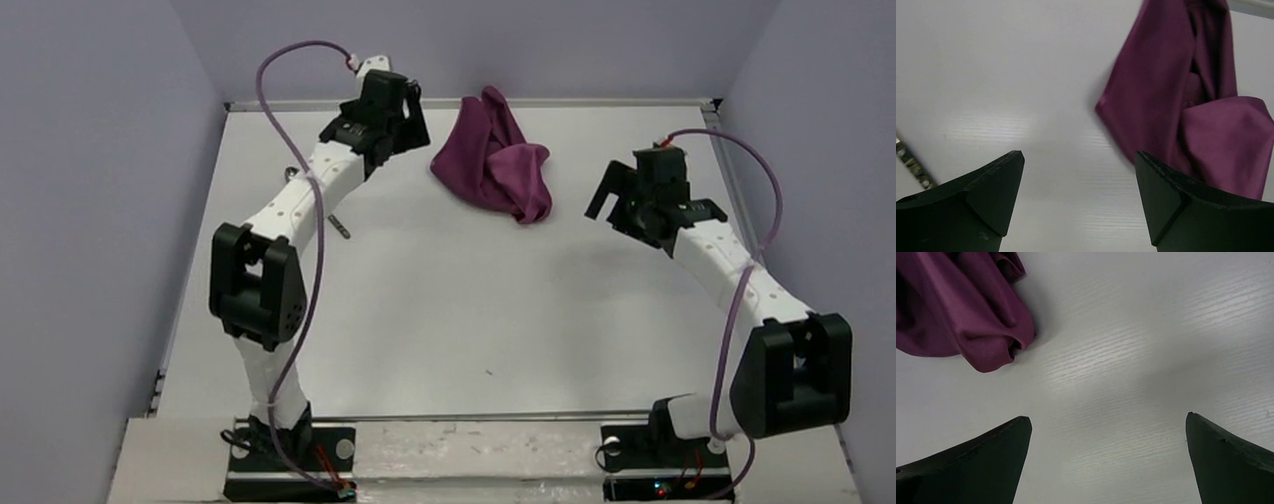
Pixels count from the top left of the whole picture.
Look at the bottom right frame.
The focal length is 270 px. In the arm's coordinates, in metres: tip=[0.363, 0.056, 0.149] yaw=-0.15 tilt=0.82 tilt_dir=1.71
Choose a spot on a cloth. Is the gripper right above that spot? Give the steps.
Cloth: at (951, 307)
Spot straight below the gripper: (1148, 392)
Error right in the image ≈ -0.149 m
Error up in the image ≈ 0.078 m
Image right, in the arm's axes = (cos(yaw), sin(yaw)) = (cos(-0.15), sin(-0.15)) = (0.989, -0.149)
Image up, in the arm's axes = (-sin(yaw), cos(yaw)) = (0.149, 0.989)
Move = error right * image right + error up * image up = -0.149 * (0.989, -0.149) + 0.078 * (0.149, 0.989) = (-0.136, 0.099) m
Target = tip + move = (0.363, 0.056) + (-0.136, 0.099) = (0.227, 0.155) m
Distance to move = sqrt((-0.136)^2 + 0.099^2) = 0.168 m
Lined up (within 0.02 m)? 0.168 >= 0.02, so no
